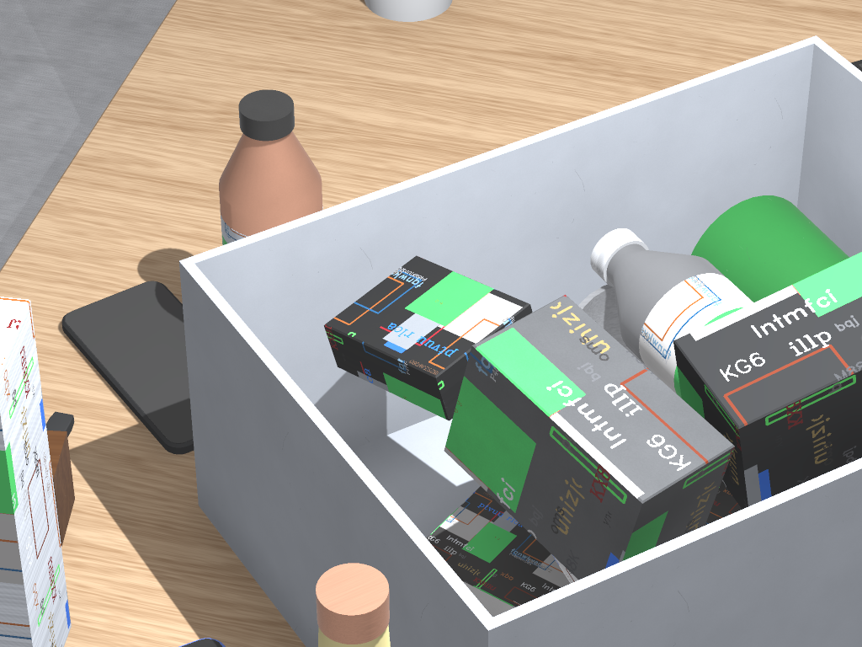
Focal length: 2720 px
Estimate depth: the box at (x=420, y=332).
[1] 12.81 meters
[2] 1.36 meters
[3] 2.87 meters
[4] 6.06 meters
=> [2]
How far from the camera would you say point (x=295, y=356) is?
[1] 2.03 meters
[2] 1.03 meters
[3] 1.45 meters
=> [3]
Tell me how far into the scene point (x=581, y=177) sits, measured from the camera.
[1] 0.78 meters
[2] 1.49 meters
=> [2]
What's the camera's distance to point (x=390, y=229)?
[1] 1.43 meters
[2] 0.85 meters
[3] 2.41 meters
[4] 0.51 meters
=> [1]
Measured from the camera, is the phone at (x=141, y=356) farther than point (x=579, y=446)?
[1] No
[2] Yes
=> [2]
Tell me the distance between the camera and point (x=545, y=171).
[1] 4.74 meters
[2] 2.64 meters
[3] 1.47 meters
=> [3]
Tell me the distance between the camera and point (x=317, y=259).
[1] 5.31 meters
[2] 2.74 meters
[3] 0.73 meters
[4] 1.42 meters
=> [4]
